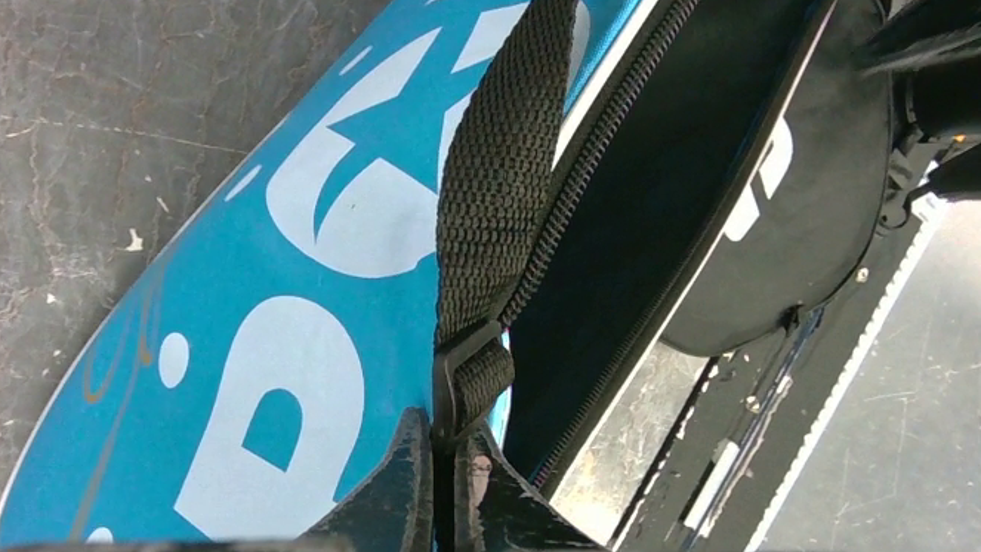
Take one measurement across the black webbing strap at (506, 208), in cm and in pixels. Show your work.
Real size: about 2.2 cm
Opposite edges: (440, 197), (543, 215)
Size in pixels = sqrt((543 - 440)^2 + (215 - 197)^2) = 105 px
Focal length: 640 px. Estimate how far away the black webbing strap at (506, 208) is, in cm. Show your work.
Distance from the camera = focal length * real size / size in pixels = 640 * 2.2 / 105 = 13.4 cm
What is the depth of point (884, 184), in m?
0.42
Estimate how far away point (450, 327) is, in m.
0.12
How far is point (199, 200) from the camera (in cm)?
31.3
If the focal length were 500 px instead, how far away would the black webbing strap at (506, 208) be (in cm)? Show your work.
Distance from the camera = focal length * real size / size in pixels = 500 * 2.2 / 105 = 10.5 cm
